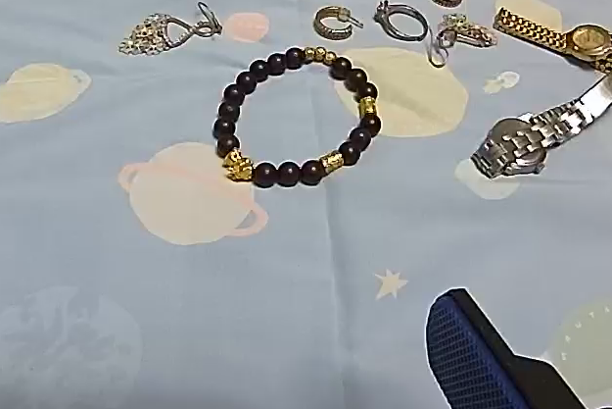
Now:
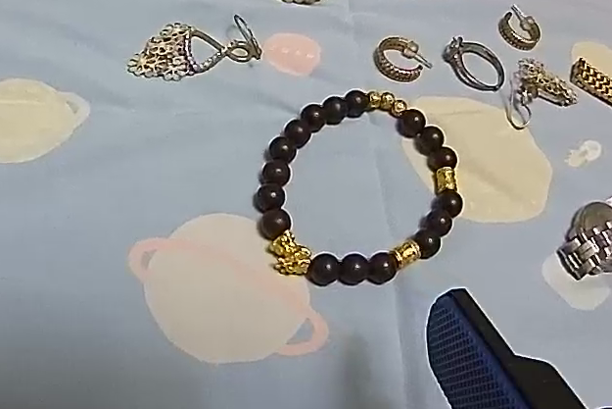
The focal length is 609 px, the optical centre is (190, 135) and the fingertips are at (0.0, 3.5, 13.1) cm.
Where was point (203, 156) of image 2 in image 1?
[175, 103]
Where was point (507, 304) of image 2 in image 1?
[420, 198]
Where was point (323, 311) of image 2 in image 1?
[265, 205]
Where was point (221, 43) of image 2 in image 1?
[190, 24]
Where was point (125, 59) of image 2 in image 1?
[117, 42]
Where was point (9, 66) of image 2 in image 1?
[29, 55]
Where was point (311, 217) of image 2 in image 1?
[257, 139]
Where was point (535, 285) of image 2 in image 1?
[447, 182]
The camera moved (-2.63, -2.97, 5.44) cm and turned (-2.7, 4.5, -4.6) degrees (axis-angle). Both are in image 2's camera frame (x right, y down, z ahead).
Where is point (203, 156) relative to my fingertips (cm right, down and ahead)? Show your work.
Match in image 1: (175, 103)
Lens distortion: small
Without the rotation = (175, 103) rotated by (2.7, -4.5, 4.6) degrees = (131, 71)
Shift in y = 71 - 156 = -85 px
Pixels from centre = 71 - 135 = -64 px
Depth = (focal length · move down - pixels from centre · move ahead) / shift = (609 · (-2.97) - (-64) · 5.44) / (-85) = (-1808.73 - (-348.16)) / (-85) = -1460.57 / (-85) = 17.2 cm
Right of the camera = (x - centre x) · depth / focal length = (203 - 190) · 17.2 / 609 = 0.4 cm
Down from the camera = (y - centre y) · depth / focal length = (156 - 135) · 17.2 / 609 = 0.6 cm
From the fingertips = (right, down, depth) - fingertips = (0.4, 0.6, 17.2) - (0.0, 3.5, 13.1) = (0.4, -2.9, 4.1) cm
Between the fingers? no
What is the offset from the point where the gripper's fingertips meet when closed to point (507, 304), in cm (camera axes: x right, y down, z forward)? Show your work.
Match in image 1: (420, 198)
Lens distortion: too large to triangulate
Depth ≈ 14.8 cm
Right of the camera ≈ 8.8 cm
Down from the camera ≈ 4.7 cm
From the fingertips = (right, down, depth) - fingertips = (8.8, 4.7, 14.8) - (0.0, 3.5, 13.1) = (8.8, 1.2, 1.7) cm
Between the fingers? no
